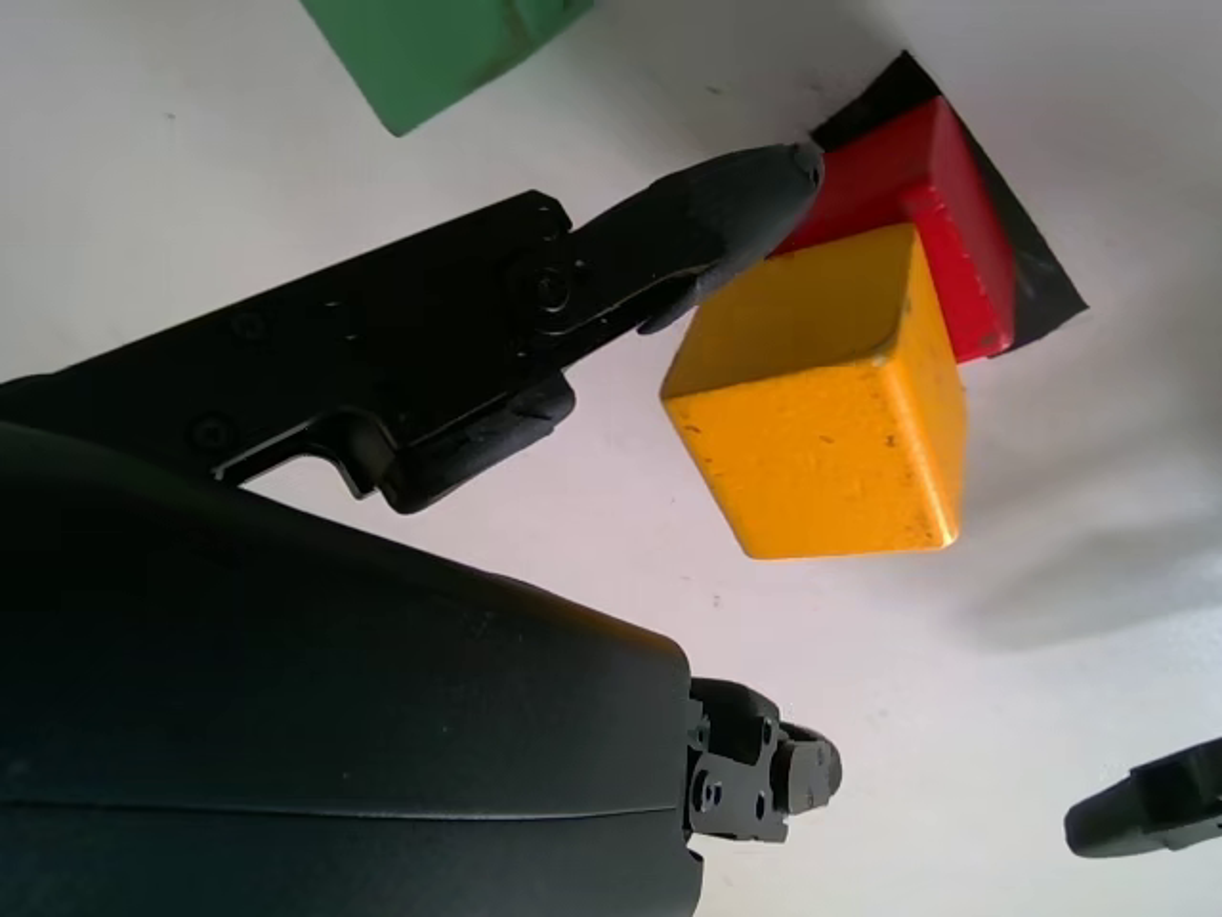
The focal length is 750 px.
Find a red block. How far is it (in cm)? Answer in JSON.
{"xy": [909, 172], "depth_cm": 15.5}
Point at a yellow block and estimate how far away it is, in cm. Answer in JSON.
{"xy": [812, 392], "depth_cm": 13.2}
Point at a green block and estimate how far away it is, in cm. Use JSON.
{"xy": [413, 56], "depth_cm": 16.3}
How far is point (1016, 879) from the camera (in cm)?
43.5
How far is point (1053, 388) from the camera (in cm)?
22.1
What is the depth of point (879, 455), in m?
0.136
